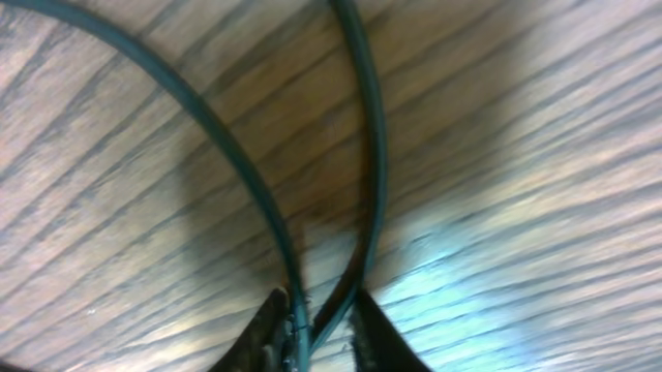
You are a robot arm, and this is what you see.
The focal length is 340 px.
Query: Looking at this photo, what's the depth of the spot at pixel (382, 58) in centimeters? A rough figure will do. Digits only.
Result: 7
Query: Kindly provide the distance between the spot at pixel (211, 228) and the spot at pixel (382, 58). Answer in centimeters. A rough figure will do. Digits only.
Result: 6
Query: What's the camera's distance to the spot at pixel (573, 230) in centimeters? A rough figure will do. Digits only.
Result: 8
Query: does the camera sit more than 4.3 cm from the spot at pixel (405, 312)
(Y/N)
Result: Y.
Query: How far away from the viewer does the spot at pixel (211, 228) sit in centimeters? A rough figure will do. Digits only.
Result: 9
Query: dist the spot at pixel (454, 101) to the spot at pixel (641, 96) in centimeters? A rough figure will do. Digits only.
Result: 4
